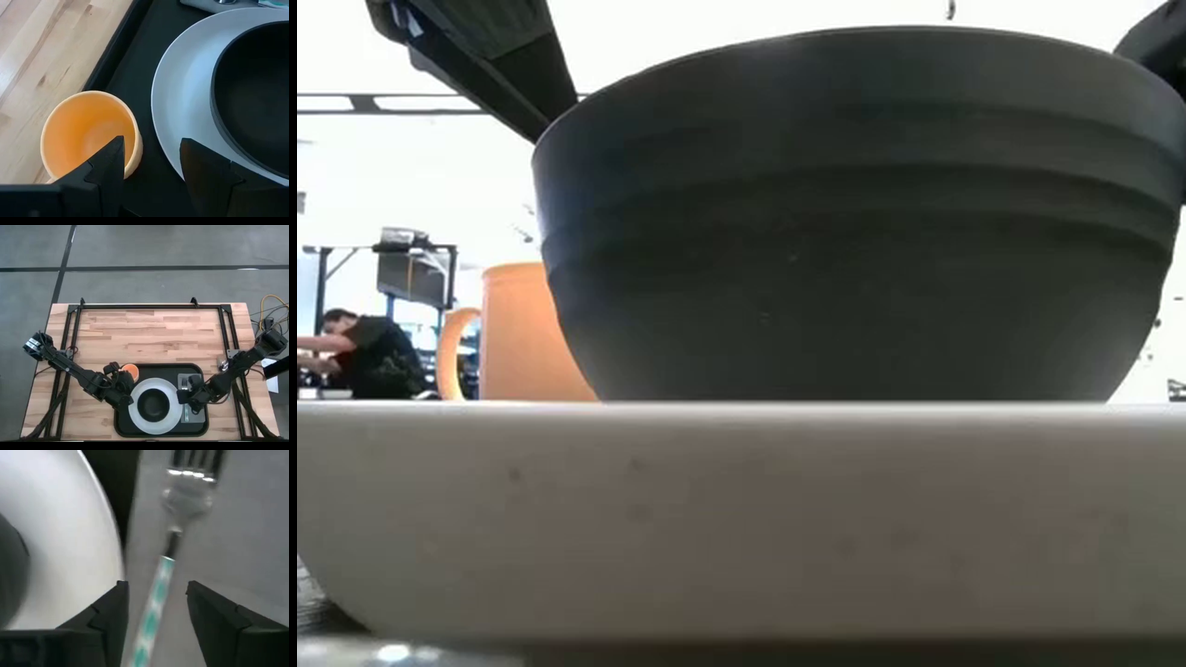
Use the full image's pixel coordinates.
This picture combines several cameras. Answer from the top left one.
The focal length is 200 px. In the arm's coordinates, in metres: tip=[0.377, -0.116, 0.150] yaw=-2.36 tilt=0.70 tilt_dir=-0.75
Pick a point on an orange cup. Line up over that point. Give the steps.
Orange cup: pixel (82, 132)
Where the gripper would land: (147, 165)
Offset right in the image ≈ -0.081 m
Offset up in the image ≈ 0.038 m
Image right, in the arm's axes = (cos(yaw), sin(yaw)) = (cos(-2.36), sin(-2.36)) = (-0.710, -0.704)
Image up, in the arm's axes = (-sin(yaw), cos(yaw)) = (0.704, -0.710)
Move = offset right · image right + offset up · image up = -0.081 · (-0.710, -0.704) + 0.038 · (0.704, -0.710) = (0.084, 0.030) m
Target = tip + move = (0.377, -0.116) + (0.084, 0.030) = (0.461, -0.086) m
Distance to move = √(0.084² + 0.030²) = 0.089 m
Lined up before moving (within 0.02 m)? 0.089 ≥ 0.02, so no
